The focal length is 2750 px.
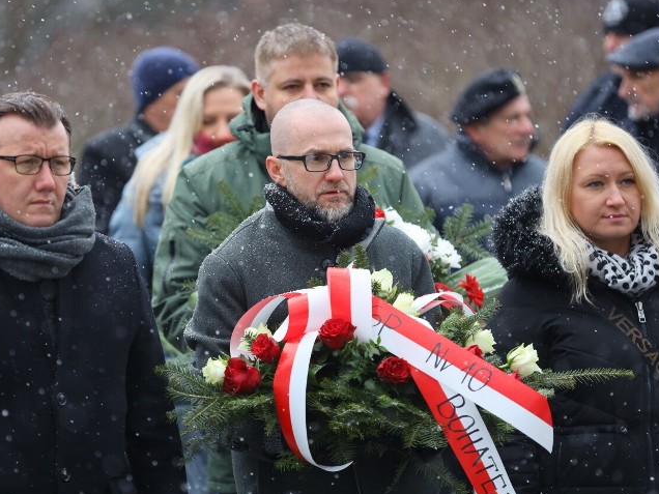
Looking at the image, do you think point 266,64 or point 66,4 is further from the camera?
point 66,4

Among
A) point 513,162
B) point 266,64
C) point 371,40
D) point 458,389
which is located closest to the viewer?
point 458,389

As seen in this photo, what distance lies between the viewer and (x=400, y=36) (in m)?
31.3

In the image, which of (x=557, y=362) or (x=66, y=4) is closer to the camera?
(x=557, y=362)

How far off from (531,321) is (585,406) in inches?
14.6

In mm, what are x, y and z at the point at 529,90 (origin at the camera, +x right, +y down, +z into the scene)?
(1988, -1552, 27268)

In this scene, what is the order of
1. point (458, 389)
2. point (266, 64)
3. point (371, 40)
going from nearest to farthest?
point (458, 389), point (266, 64), point (371, 40)

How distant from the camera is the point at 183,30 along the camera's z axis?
35348mm

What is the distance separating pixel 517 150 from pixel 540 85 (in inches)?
532

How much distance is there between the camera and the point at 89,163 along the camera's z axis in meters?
15.8

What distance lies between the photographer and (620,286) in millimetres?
9416

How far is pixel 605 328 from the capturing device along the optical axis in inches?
370

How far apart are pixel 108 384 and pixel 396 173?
251 centimetres

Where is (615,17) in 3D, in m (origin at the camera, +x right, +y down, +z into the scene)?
(1.71, -1.37, 16.37)

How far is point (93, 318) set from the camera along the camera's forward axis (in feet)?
28.3

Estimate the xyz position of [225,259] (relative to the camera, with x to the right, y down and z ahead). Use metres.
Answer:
(-0.34, 0.04, 8.89)

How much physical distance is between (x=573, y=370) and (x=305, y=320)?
1332 mm

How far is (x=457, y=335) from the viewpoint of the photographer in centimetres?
856

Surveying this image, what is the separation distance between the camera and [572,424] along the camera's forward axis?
365 inches

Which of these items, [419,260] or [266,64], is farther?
[266,64]

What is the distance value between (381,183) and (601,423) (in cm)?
180

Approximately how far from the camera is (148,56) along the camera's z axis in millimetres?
16283

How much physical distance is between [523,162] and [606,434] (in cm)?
499
